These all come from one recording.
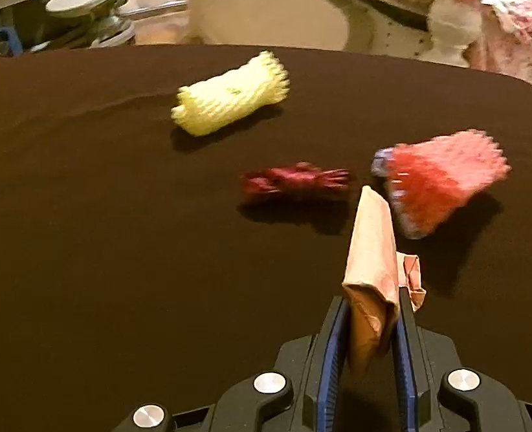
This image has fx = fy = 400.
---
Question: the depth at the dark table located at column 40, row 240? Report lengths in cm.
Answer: ~21.7 cm

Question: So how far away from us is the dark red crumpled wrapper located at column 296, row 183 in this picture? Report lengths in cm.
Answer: ~22.2 cm

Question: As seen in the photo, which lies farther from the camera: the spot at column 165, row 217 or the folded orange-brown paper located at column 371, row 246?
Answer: the spot at column 165, row 217

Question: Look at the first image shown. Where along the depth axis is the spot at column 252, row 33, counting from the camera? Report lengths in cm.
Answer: ~133.8 cm

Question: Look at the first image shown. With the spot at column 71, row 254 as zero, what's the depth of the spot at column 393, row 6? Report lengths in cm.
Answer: ~41.3 cm

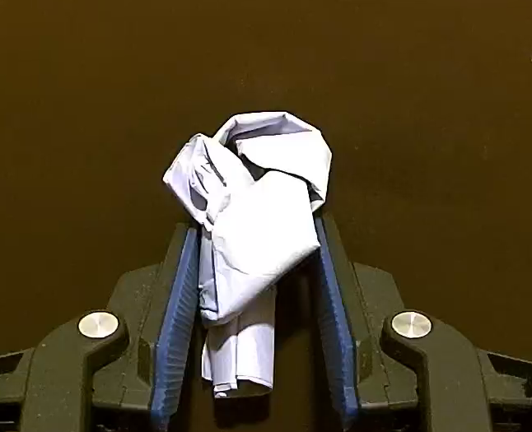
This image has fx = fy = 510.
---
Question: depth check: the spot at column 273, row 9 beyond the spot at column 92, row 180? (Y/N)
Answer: Y

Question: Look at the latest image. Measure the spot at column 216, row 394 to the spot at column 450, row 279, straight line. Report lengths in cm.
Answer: ~6.4 cm

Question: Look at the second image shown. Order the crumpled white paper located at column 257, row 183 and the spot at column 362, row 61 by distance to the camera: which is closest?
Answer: the crumpled white paper located at column 257, row 183

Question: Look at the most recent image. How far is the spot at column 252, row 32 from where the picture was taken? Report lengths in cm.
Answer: ~16.5 cm

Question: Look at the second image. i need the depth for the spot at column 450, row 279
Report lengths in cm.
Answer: ~12.4 cm

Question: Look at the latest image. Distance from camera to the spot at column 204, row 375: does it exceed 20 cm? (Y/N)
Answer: N

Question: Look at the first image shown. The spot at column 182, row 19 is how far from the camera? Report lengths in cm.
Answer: ~238.0 cm

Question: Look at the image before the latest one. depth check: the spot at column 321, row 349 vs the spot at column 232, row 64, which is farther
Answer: the spot at column 232, row 64

